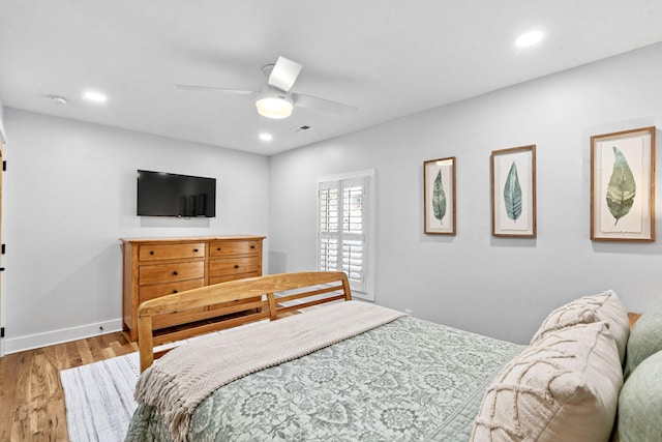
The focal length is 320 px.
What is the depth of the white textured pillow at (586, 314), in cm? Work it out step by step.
Opposite edges: (531, 339), (628, 339)
Actual span ≈ 38.3 cm
Span in the image = 628 - 531 = 97 px
Distance from the camera = focal length · actual span / span in the image = 320 · 38.3 / 97 = 126.4 cm
